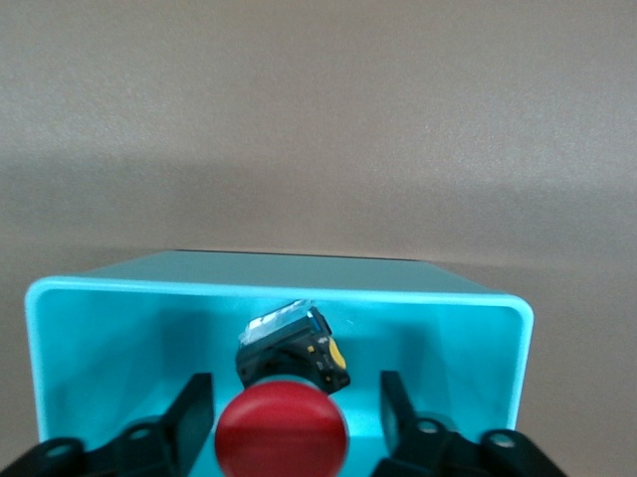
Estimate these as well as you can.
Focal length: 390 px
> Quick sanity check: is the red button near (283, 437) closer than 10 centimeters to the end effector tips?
yes
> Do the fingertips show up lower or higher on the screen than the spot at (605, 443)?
higher
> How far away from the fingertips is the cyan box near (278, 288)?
2.9 inches
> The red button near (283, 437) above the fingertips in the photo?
no
